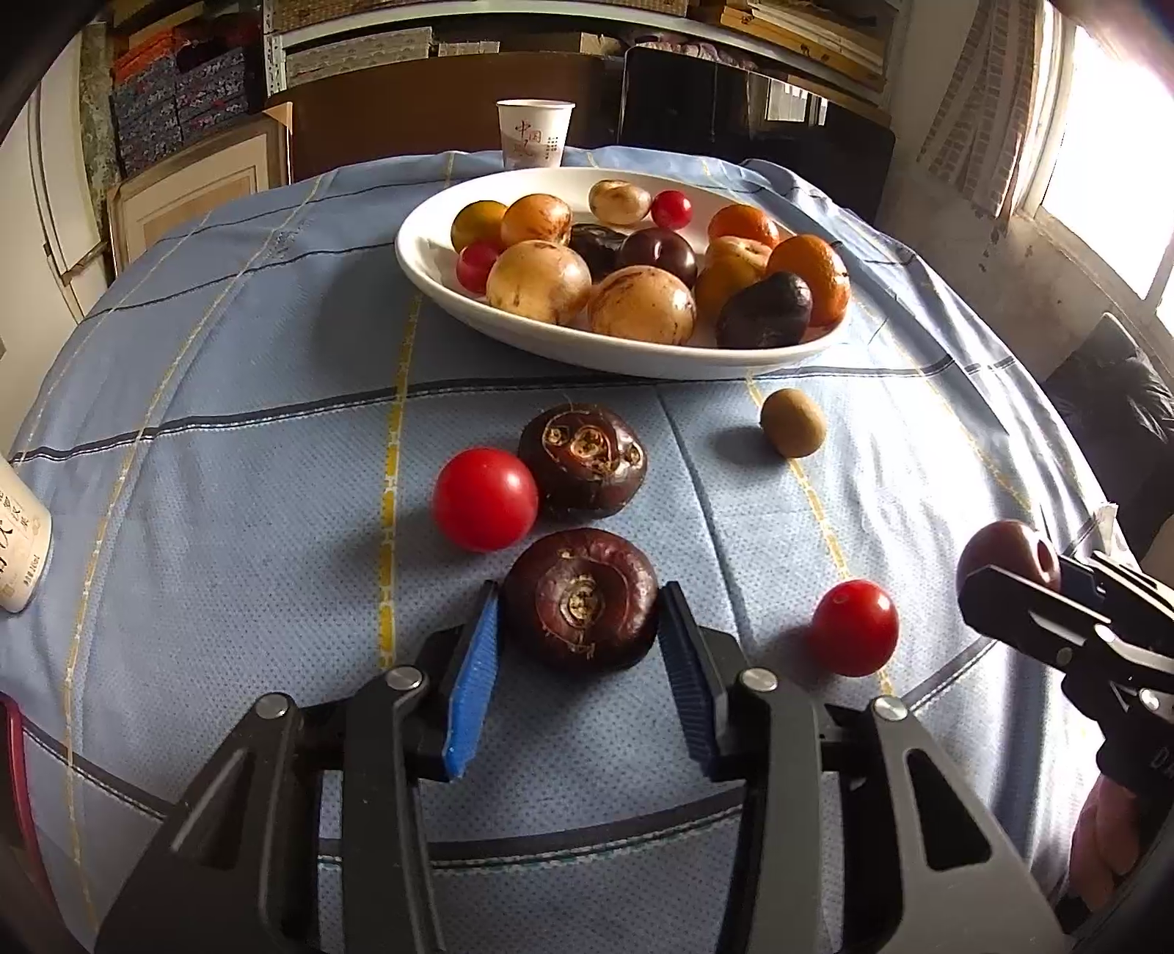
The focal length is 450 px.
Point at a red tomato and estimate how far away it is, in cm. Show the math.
Position in the image: (485, 499)
Endpoints: (435, 484), (536, 517)
Size in pixels = √((536 − 435)² + (517 − 484)²) = 106 px
Actual size ≈ 3.0 cm
Distance = focal length × actual size / size in pixels = 450 × 3.0 / 106 = 12.7 cm
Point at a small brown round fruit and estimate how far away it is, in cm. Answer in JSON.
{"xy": [792, 423], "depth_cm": 16.0}
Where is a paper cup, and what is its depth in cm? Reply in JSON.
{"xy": [535, 133], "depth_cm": 31.4}
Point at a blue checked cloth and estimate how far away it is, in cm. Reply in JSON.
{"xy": [219, 455], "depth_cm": 14.7}
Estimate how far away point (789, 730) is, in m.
0.061
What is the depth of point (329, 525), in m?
0.136
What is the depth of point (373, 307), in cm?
21.1
